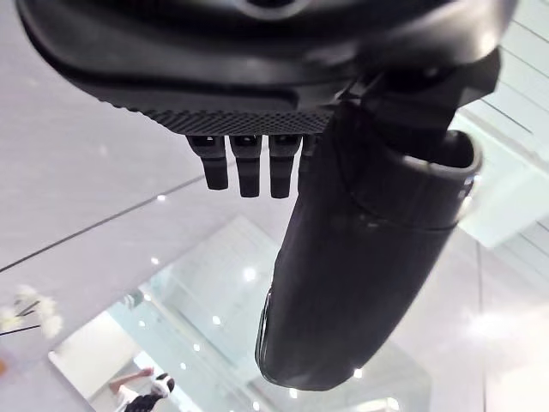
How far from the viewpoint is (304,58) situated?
0.147 feet

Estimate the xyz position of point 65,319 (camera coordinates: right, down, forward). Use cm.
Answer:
(-45.7, 21.0, 54.1)

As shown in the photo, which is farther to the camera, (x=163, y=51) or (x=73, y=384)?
(x=73, y=384)

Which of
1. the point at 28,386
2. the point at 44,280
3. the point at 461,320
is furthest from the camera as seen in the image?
the point at 461,320

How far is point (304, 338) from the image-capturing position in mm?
70

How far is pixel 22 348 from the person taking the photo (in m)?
0.481

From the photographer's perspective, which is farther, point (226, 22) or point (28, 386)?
point (28, 386)

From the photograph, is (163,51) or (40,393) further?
(40,393)

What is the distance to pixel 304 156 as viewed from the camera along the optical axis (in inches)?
5.30

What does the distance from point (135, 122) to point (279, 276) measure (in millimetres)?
1077

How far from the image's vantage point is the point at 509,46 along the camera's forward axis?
1.130 meters

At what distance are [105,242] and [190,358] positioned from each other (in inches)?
14.15

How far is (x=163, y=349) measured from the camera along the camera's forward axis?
1.872 ft

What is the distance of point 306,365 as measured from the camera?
7.5 cm

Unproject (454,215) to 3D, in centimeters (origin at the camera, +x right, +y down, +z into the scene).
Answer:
(3.2, 0.0, 5.1)

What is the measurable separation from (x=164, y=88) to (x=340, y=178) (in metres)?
0.039

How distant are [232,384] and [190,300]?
0.211m

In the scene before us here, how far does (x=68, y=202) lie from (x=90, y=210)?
5.6 centimetres

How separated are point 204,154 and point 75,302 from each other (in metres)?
0.635

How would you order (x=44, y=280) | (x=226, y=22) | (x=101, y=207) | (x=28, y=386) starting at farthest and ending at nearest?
(x=101, y=207)
(x=44, y=280)
(x=28, y=386)
(x=226, y=22)

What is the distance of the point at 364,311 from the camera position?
2.49 inches

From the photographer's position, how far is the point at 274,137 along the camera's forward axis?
0.423 ft

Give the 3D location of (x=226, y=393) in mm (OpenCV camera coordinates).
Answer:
(-131, 374, 562)
